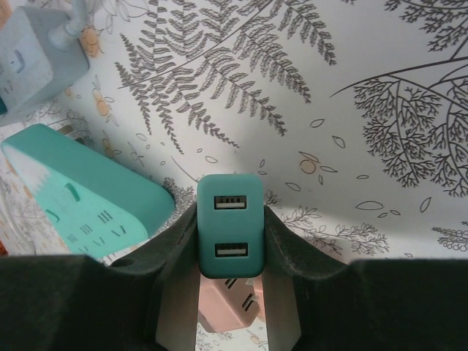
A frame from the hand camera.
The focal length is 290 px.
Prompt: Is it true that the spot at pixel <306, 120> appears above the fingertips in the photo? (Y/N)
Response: Y.

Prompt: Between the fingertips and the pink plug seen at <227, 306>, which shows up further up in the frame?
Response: The fingertips.

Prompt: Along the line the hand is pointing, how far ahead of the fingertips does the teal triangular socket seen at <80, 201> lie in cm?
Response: About 3.4 centimeters.

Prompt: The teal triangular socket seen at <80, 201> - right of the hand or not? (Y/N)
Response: N.

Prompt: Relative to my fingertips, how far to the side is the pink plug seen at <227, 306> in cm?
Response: 0.3 centimeters left.

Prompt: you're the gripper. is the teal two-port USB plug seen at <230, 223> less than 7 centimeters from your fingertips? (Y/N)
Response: Y.

